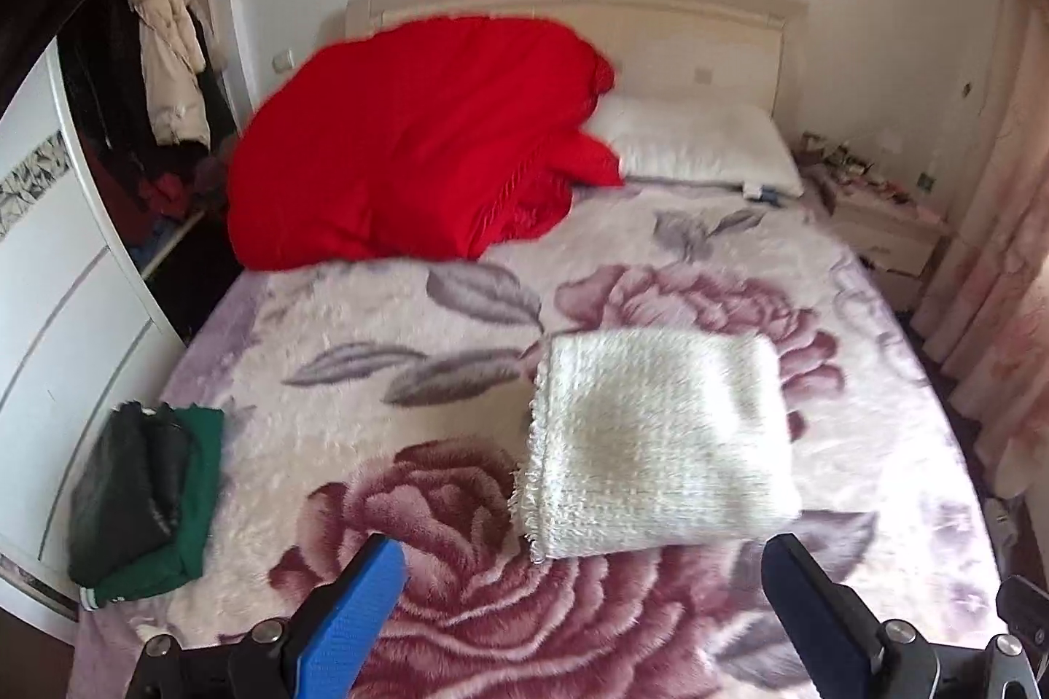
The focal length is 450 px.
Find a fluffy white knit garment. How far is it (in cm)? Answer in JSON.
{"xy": [659, 439], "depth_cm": 39.9}
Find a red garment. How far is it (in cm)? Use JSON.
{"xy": [437, 140], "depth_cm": 66.7}
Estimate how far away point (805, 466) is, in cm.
48.3
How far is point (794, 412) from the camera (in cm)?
53.6
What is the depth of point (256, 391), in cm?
54.8
